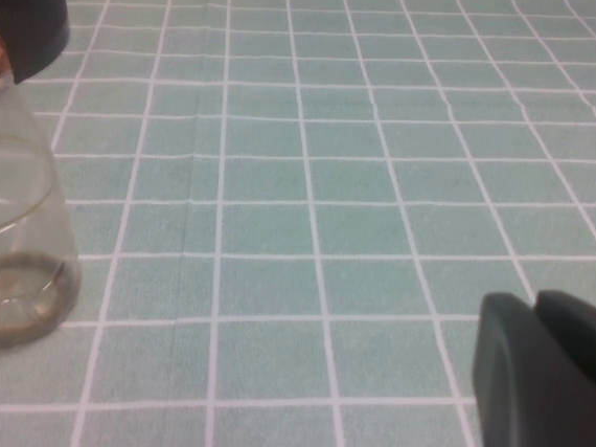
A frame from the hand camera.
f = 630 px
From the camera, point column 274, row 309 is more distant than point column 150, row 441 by 0.050 m.
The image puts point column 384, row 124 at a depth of 0.406 m.
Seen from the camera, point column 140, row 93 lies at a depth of 0.418 m.
